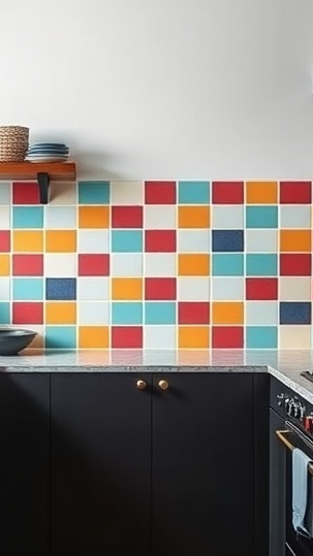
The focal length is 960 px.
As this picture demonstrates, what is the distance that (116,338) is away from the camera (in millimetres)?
3935

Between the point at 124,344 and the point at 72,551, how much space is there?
2.97 feet

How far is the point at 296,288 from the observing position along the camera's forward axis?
399 centimetres

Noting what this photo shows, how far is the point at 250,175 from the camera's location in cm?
397

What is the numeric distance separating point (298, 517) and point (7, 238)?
171cm

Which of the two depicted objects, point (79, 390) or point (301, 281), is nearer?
point (79, 390)

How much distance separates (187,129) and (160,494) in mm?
1489

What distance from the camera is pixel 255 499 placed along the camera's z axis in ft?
11.3

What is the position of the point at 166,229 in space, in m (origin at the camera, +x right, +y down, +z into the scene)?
(0.04, -0.20, 3.95)

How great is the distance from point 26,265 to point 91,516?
1.08 meters

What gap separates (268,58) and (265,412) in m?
1.49

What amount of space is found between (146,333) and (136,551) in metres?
0.92

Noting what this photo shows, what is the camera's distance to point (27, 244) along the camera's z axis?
3.92 metres

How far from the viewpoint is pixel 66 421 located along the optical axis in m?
3.39

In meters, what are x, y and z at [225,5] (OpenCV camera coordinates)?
(0.28, -1.12, 3.96)

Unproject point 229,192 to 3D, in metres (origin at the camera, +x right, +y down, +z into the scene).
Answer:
(0.30, -0.35, 3.96)

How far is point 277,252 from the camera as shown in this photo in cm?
399

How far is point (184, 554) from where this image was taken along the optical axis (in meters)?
3.43

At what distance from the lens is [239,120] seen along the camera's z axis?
3.97 metres
